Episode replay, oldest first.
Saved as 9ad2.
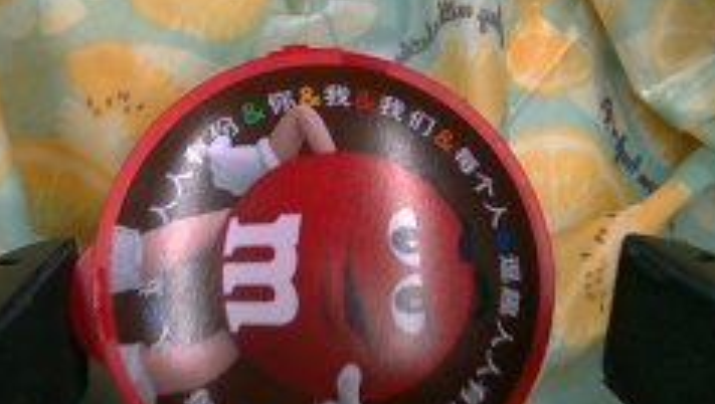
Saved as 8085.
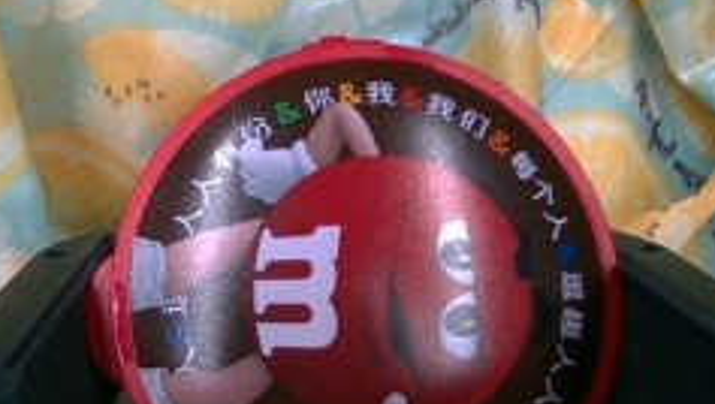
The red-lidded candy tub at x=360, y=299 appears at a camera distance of 8.2 centimetres.
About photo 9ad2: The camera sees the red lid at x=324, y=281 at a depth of 7.3 centimetres.
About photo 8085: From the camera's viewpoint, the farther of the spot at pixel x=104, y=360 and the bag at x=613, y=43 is the bag at x=613, y=43.
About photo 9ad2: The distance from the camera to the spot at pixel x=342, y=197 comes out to 7.5 centimetres.
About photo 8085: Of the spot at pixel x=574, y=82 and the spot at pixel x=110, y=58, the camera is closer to the spot at pixel x=110, y=58.
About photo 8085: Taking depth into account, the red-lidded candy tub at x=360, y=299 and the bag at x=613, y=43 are 12.2 centimetres apart.
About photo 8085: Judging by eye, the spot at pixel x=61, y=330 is 7.2 centimetres from the camera.
